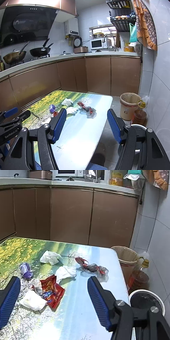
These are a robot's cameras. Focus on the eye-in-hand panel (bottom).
### Is the printed table seen at 76,322 more distant from the camera than 14 centimeters? Return a boolean.
true

### How far is the spot at pixel 75,194 from me, looking through this camera in centimetres?
The spot at pixel 75,194 appears at a camera distance of 115.9 centimeters.

### depth from camera for the spot at pixel 67,181
[centimetres]
The range from the camera to the spot at pixel 67,181 is 109.6 centimeters.

### Work out which of the spot at pixel 9,310 and the spot at pixel 99,289 is closer to the camera.
In this photo, of the spot at pixel 9,310 and the spot at pixel 99,289, the one closer to the camera is the spot at pixel 9,310.

### What's the range from the camera to the spot at pixel 98,234 in centimetres?
Measured from the camera, the spot at pixel 98,234 is 131.8 centimeters away.

### Compute the depth of the spot at pixel 122,172 in camera coordinates. [centimetres]
In camera coordinates, the spot at pixel 122,172 has a depth of 139.4 centimeters.

